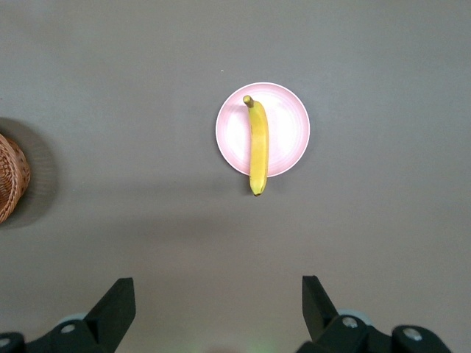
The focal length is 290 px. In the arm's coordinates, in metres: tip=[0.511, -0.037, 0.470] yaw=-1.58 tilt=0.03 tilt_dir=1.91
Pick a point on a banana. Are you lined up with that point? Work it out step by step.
Banana: at (257, 115)
Spot straight below the gripper: (237, 177)
Error right in the image ≈ 0.043 m
Error up in the image ≈ 0.128 m
Image right, in the arm's axes = (cos(yaw), sin(yaw)) = (cos(-1.58), sin(-1.58)) = (-0.009, -1.000)
Image up, in the arm's axes = (-sin(yaw), cos(yaw)) = (1.000, -0.009)
Move = error right · image right + error up · image up = 0.043 · (-0.009, -1.000) + 0.128 · (1.000, -0.009) = (0.128, -0.044) m
Target = tip + move = (0.511, -0.037) + (0.128, -0.044) = (0.639, -0.081) m
Distance to move = √(0.128² + (-0.044)²) = 0.135 m
Lined up (within 0.02 m)? 0.135 ≥ 0.02, so no
